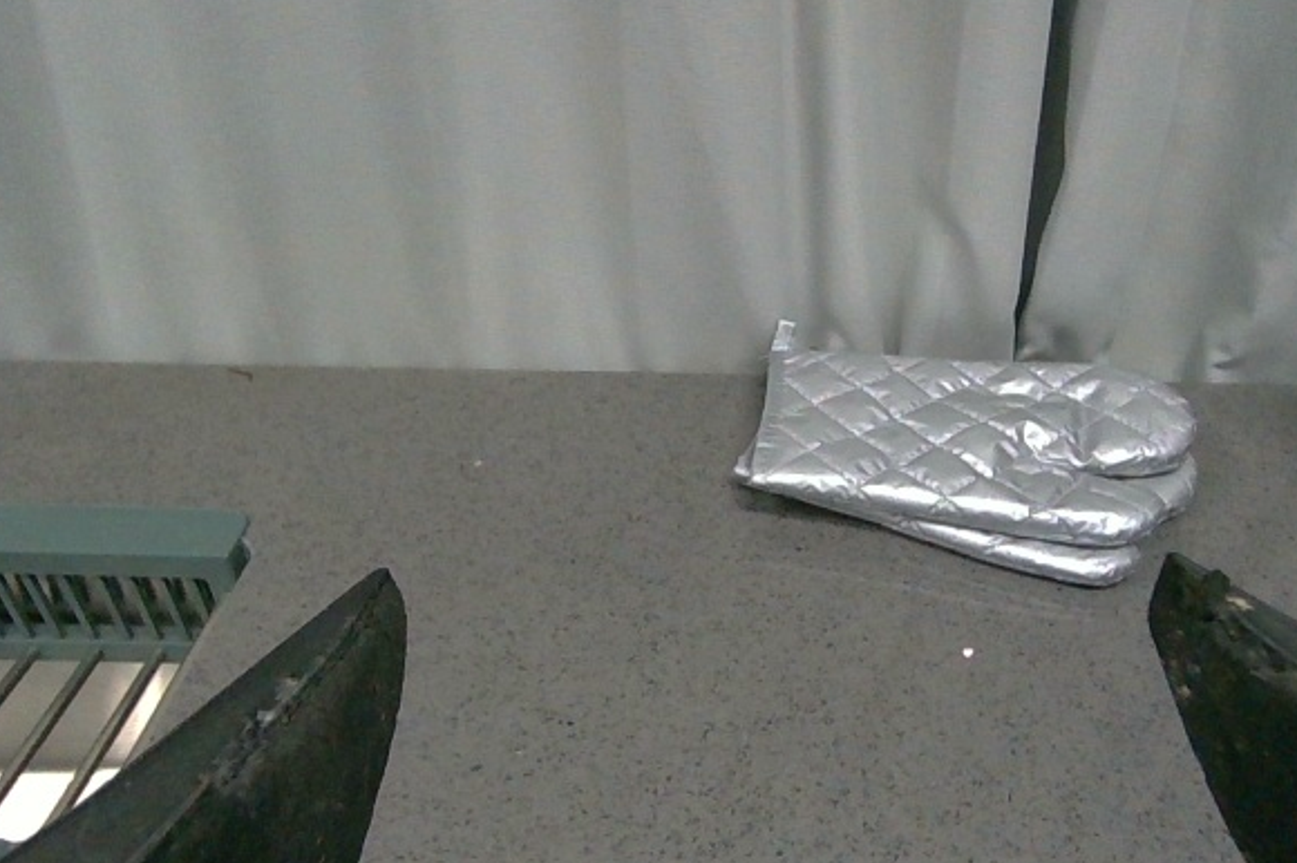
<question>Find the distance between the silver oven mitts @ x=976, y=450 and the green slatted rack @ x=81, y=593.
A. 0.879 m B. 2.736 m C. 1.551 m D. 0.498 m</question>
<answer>D</answer>
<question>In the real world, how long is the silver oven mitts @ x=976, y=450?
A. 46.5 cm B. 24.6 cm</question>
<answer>B</answer>
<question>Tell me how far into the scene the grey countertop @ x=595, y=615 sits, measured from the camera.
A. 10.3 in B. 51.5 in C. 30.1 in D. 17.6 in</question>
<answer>D</answer>
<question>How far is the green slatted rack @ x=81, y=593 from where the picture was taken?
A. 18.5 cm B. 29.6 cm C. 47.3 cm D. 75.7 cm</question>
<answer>C</answer>
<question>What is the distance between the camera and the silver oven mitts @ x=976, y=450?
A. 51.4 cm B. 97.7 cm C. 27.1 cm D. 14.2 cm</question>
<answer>A</answer>
